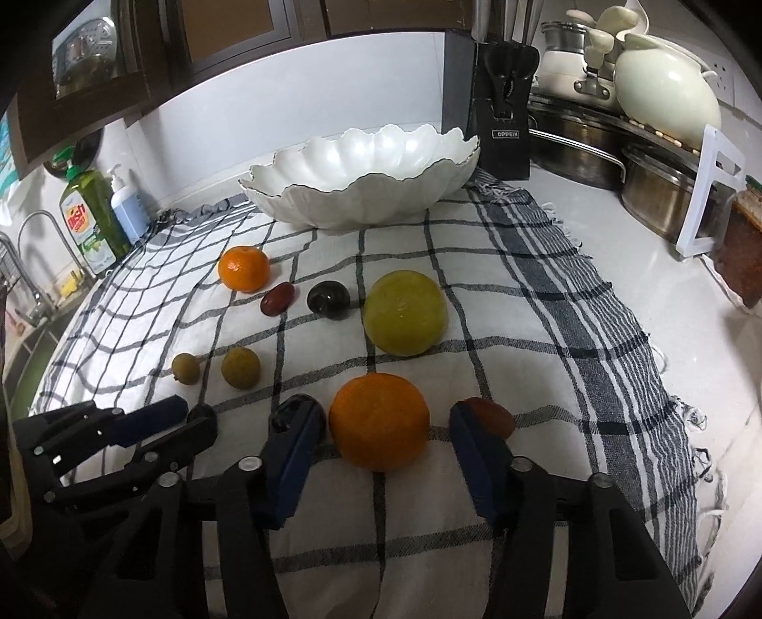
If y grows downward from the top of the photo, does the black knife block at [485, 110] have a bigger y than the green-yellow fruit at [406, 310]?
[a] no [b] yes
a
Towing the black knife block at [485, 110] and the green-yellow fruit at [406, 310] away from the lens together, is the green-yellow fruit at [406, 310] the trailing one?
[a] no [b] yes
b
